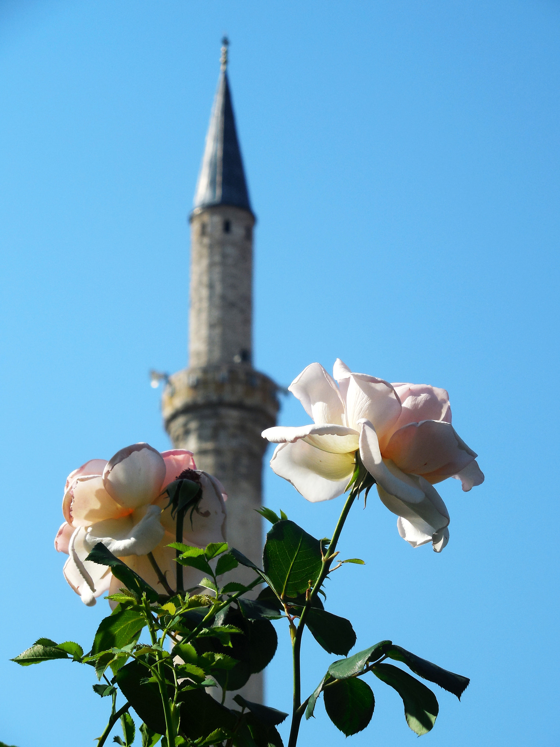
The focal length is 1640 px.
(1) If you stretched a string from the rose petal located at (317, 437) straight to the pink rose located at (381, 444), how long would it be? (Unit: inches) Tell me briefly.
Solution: The rose petal located at (317, 437) and the pink rose located at (381, 444) are 1.1 inches apart.
